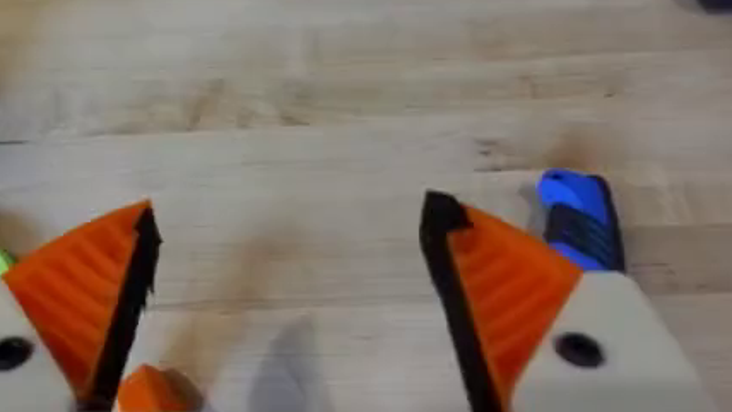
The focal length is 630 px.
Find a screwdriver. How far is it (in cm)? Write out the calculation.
Position in the image: (577, 216)
Edge pixels: (545, 226), (616, 216)
Size in the image = √((616 - 545)² + (226 - 216)²) = 72 px
Actual size ≈ 4.3 cm
Depth = focal length × actual size / size in the image = 630 × 4.3 / 72 = 37.6 cm
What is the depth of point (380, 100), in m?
0.46
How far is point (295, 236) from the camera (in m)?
0.43
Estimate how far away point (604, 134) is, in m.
0.44
